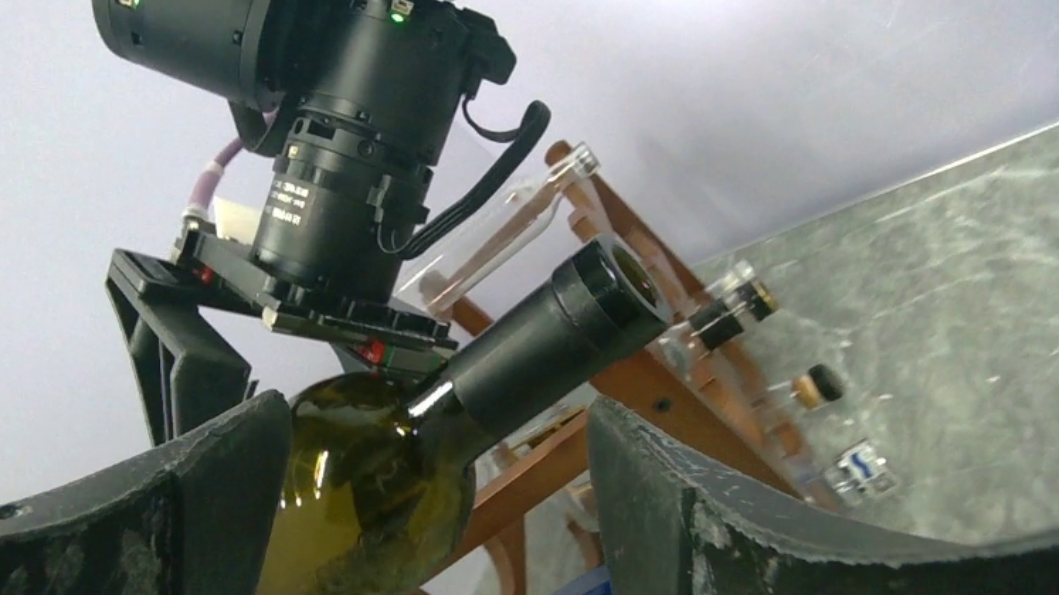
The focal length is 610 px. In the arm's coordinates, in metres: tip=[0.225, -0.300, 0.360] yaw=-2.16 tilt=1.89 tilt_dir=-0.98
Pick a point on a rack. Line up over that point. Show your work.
Rack: pixel (528, 476)
Where the gripper would land: below the image
Error right in the image ≈ -0.055 m
Error up in the image ≈ 0.125 m
Image right, in the arm's axes = (cos(yaw), sin(yaw)) = (cos(-2.16), sin(-2.16)) = (-0.556, -0.831)
Image up, in the arm's axes = (-sin(yaw), cos(yaw)) = (0.831, -0.556)
Move = error right · image right + error up · image up = -0.055 · (-0.556, -0.831) + 0.125 · (0.831, -0.556) = (0.134, -0.024) m
Goal = tip + move = (0.225, -0.300) + (0.134, -0.024) = (0.359, -0.324) m
Length of the move = √(0.134² + (-0.024)²) = 0.136 m
Lined up before moving (within 0.02 m)? 0.136 ≥ 0.02, so no
